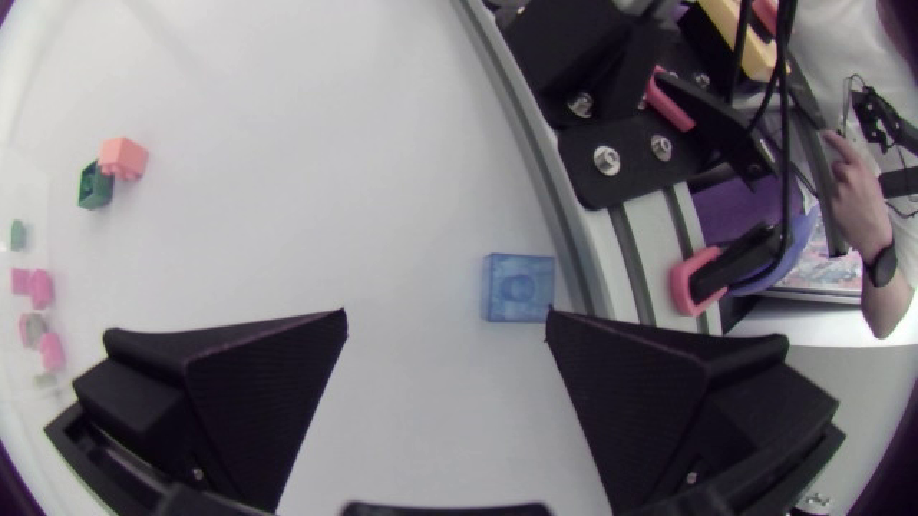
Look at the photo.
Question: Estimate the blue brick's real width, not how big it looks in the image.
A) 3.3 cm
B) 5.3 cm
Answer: A

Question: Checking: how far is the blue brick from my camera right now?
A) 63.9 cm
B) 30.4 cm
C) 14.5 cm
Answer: C

